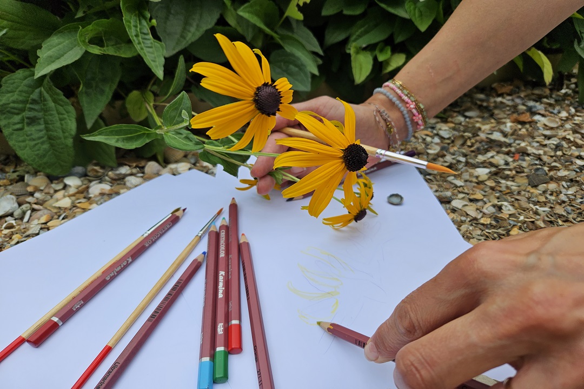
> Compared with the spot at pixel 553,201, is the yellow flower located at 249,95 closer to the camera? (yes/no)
yes
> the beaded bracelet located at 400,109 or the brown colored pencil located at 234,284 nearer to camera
the brown colored pencil
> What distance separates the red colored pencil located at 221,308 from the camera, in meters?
0.363 m
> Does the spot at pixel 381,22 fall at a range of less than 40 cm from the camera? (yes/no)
no
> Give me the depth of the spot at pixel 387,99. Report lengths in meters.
0.513 m
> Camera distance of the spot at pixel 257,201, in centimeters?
48.0 cm
